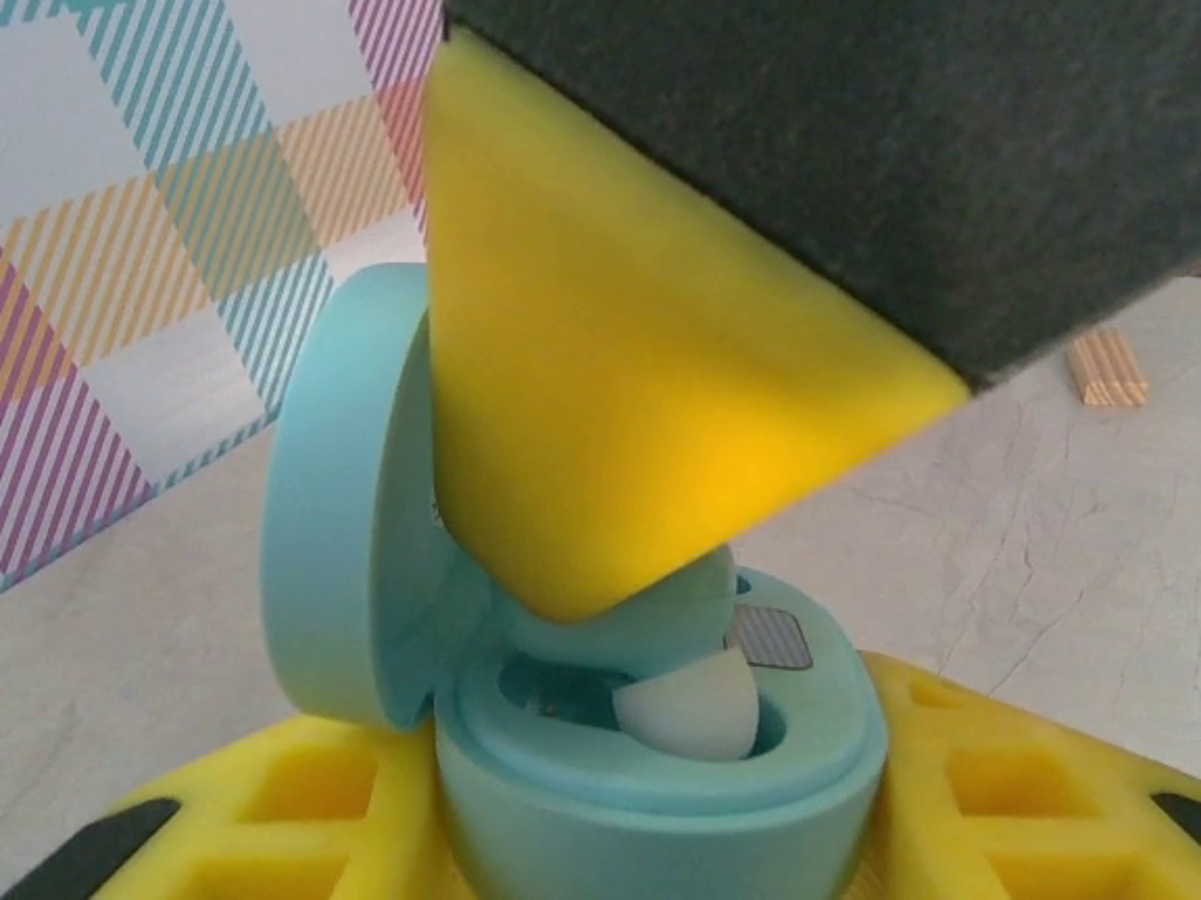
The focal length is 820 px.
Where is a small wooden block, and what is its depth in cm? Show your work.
Location: (1110, 378)
Edge pixels: (1076, 383), (1134, 362)
Span in the image = √((1134 - 1076)² + (383 - 362)²) = 62 px
Real span ≈ 3.3 cm
Depth = focal length × real span / span in the image = 820 × 3.3 / 62 = 43.6 cm
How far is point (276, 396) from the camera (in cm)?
58.3
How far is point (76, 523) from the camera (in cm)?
48.9
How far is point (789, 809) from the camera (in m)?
0.06
